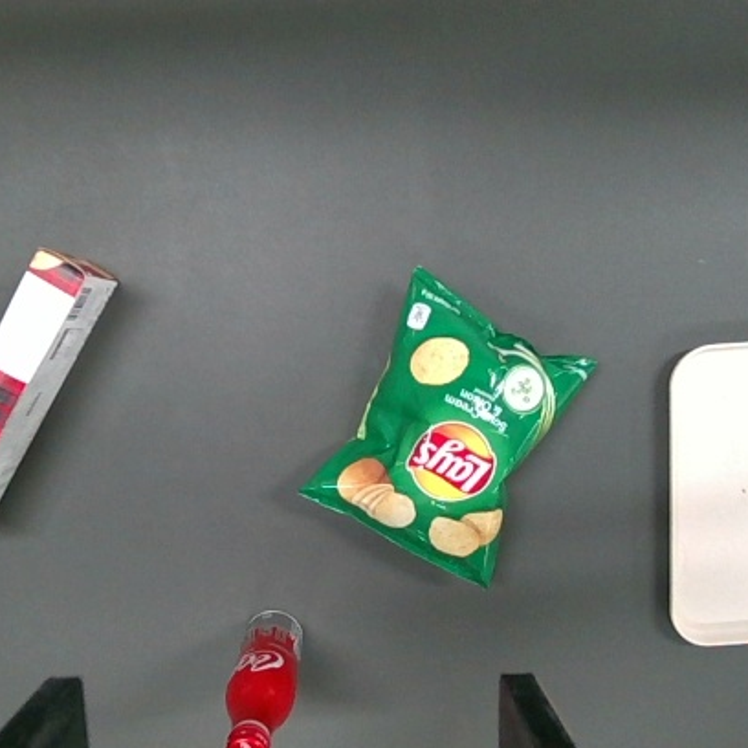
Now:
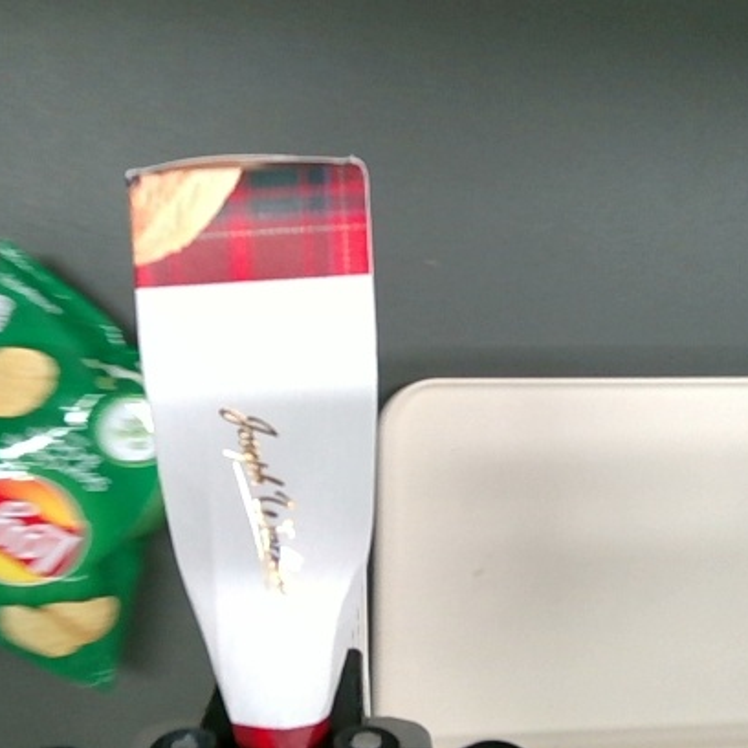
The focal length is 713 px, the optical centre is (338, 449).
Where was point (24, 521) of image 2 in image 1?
[458, 454]
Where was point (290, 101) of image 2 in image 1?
[591, 156]
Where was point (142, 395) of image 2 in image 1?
[526, 364]
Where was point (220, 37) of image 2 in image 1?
[542, 117]
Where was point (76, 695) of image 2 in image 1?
[442, 600]
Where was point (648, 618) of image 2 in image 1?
out of view
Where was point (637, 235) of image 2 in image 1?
out of view
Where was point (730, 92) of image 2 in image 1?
out of view
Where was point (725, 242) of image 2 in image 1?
out of view
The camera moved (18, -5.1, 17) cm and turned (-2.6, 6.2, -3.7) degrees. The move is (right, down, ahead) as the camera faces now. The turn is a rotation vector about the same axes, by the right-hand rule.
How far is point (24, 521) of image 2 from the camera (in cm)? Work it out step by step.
Match in image 1: (458, 454)
Lens distortion: small
With the camera's turn undone = (458, 454) rotated by (2.6, -6.2, 3.7) degrees = (380, 427)
Disparity in x = 380 - 24 = 356 px
Pixels from centre = 380 - 338 = 42 px
Depth = (focal length * move right - pixels from centre * move ahead) / disparity = (713 * 18 - 42 * 17) / 356 = (12834 - 714) / 356 = 12120 / 356 = 34.0 cm
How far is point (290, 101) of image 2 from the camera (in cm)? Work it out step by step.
Match in image 1: (591, 156)
Lens distortion: small
With the camera's turn undone = (591, 156) rotated by (2.6, -6.2, 3.7) degrees = (530, 142)
Disparity in x = 530 - 290 = 240 px
Pixels from centre = 530 - 338 = 192 px
Depth = (focal length * move right - pixels from centre * move ahead) / disparity = (713 * 18 - 192 * 17) / 240 = (12834 - 3264) / 240 = 9570 / 240 = 39.9 cm
